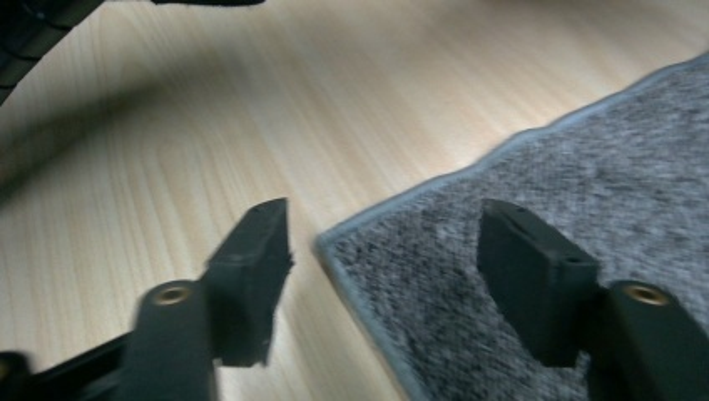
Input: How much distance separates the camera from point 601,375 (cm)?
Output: 6.1
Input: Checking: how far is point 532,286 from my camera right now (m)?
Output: 0.072
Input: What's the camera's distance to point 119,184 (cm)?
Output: 13.5
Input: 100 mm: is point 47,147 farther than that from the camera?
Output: yep
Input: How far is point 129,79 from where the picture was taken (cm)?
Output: 15.9
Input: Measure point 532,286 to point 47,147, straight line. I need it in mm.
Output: 177
